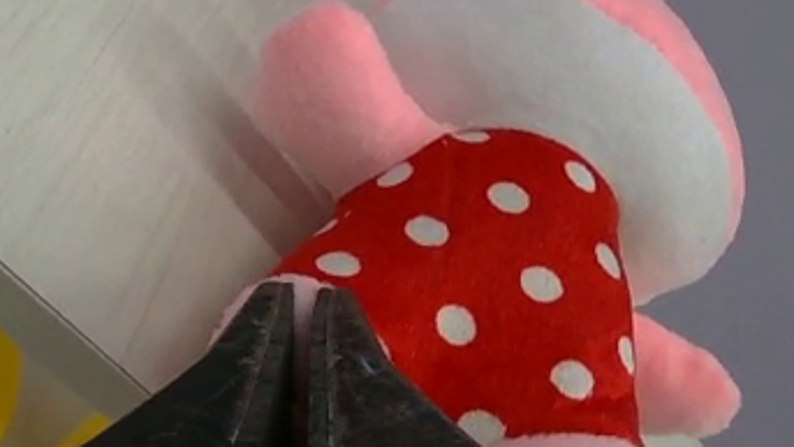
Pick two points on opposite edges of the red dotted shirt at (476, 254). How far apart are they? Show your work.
True span ≈ 6.3 cm
Opposite edges: (380, 176), (632, 382)
Span in the image = √((632 - 380)² + (382 - 176)²) = 325 px
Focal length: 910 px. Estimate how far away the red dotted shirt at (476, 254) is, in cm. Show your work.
Distance = focal length × true span / span in the image = 910 × 6.3 / 325 = 17.6 cm
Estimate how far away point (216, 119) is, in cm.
20.7
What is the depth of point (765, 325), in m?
0.698
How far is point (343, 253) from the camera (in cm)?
16.9
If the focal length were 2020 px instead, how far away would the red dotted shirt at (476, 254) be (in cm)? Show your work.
Distance = focal length × true span / span in the image = 2020 × 6.3 / 325 = 39.2 cm
